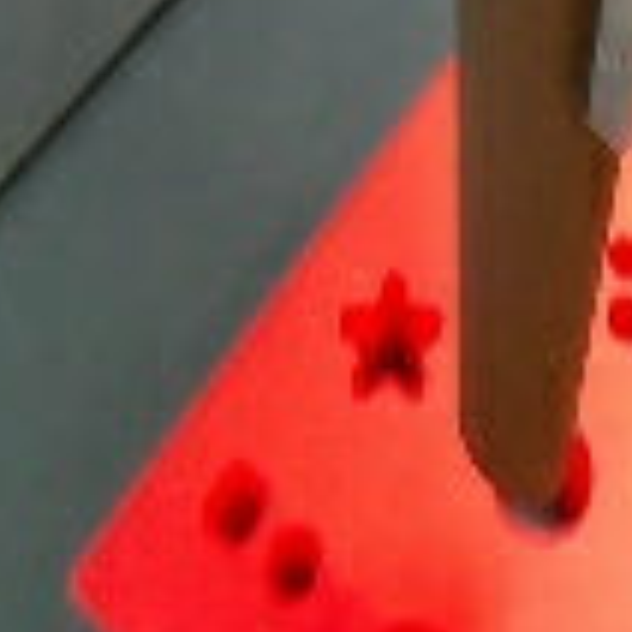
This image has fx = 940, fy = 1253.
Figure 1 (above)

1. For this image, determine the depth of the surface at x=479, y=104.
approximately 16.9 cm
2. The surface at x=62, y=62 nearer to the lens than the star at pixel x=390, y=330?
no
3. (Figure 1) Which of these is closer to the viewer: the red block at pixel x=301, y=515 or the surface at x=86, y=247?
the red block at pixel x=301, y=515
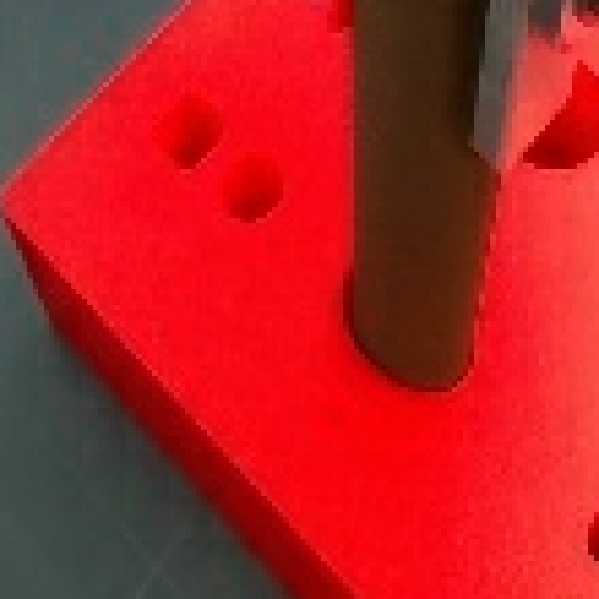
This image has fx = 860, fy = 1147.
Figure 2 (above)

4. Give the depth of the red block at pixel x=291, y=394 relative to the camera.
approximately 21.2 cm
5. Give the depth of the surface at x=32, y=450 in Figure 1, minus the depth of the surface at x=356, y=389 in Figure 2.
18.7 cm
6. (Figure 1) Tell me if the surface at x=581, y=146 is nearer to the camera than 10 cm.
no
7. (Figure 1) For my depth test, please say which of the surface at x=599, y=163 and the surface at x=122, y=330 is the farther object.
the surface at x=122, y=330
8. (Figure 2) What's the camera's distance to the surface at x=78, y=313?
approximately 24.4 cm
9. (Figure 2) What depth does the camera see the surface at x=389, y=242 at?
approximately 17.2 cm
